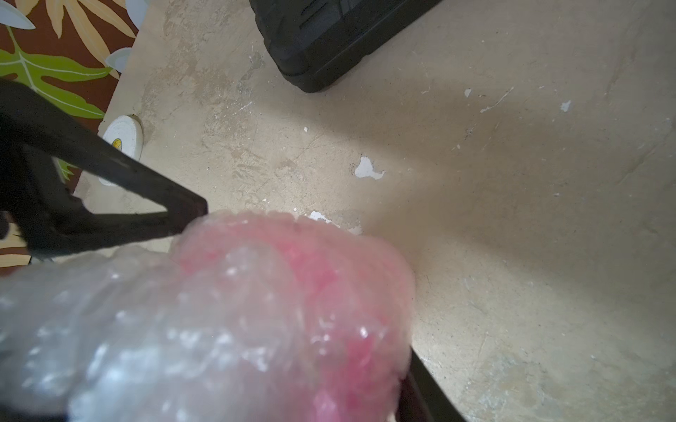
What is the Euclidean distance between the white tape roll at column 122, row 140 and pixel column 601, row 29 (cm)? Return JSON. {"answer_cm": 62.9}
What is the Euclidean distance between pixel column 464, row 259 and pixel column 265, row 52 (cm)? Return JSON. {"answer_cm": 33.9}
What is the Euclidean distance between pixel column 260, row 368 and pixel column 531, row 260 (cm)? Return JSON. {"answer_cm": 20.6}
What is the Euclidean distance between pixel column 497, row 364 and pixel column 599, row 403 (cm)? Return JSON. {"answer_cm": 5.7}
